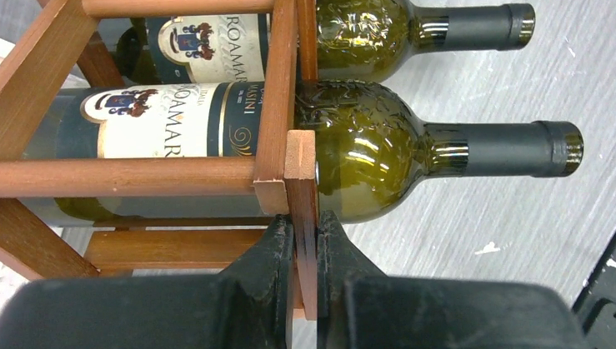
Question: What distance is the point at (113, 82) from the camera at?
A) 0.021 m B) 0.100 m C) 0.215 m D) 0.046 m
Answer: C

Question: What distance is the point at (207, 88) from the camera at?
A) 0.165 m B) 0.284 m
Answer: A

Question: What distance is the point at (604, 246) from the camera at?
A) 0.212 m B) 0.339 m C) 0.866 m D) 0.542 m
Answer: B

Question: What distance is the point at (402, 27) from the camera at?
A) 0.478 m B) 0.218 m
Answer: B

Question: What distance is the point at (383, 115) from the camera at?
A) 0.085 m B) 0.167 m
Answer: B

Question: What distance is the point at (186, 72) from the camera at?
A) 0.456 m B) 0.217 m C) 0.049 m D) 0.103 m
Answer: B

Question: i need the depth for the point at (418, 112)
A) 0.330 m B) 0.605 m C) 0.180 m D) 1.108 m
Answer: A

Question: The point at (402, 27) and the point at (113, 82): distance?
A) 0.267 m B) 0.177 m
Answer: B

